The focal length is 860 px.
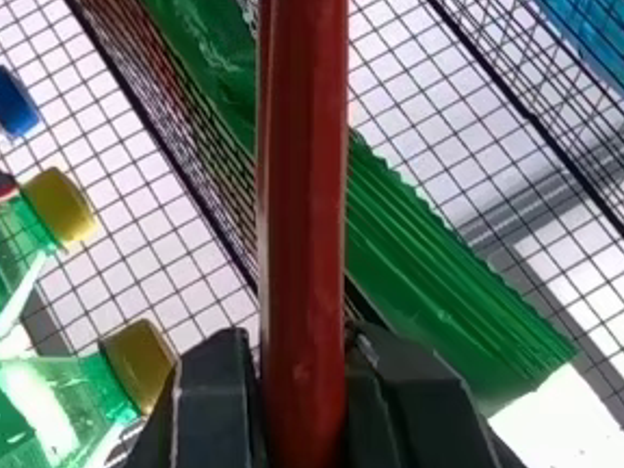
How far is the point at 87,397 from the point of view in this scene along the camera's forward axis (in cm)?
28.0

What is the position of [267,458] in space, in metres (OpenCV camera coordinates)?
(-0.004, 0.019, 0.073)

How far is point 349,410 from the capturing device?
75 mm

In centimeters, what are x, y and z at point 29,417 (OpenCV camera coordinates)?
(-9.1, 5.9, 26.7)

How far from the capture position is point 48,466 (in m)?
0.27

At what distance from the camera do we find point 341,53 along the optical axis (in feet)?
0.25

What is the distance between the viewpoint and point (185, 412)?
0.241 feet

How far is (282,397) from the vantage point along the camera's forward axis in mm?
73

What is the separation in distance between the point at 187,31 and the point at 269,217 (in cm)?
8.8

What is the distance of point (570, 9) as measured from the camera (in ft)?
1.13

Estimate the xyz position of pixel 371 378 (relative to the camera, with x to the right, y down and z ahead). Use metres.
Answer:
(0.005, 0.013, 0.078)

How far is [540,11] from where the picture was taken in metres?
0.37

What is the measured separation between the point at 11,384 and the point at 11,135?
123mm

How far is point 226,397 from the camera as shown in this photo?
76mm
